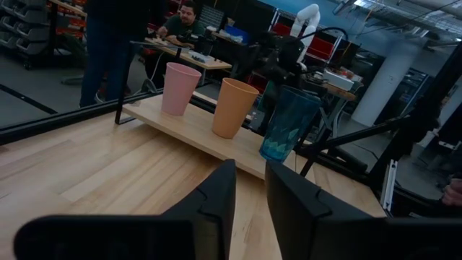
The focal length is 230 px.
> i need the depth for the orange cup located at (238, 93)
The depth is 0.488 metres.
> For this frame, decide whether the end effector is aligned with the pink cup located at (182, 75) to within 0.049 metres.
No.
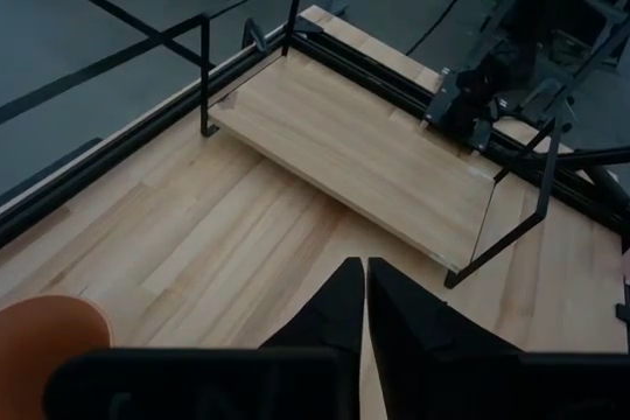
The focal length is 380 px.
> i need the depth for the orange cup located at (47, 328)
The depth is 0.269 metres.
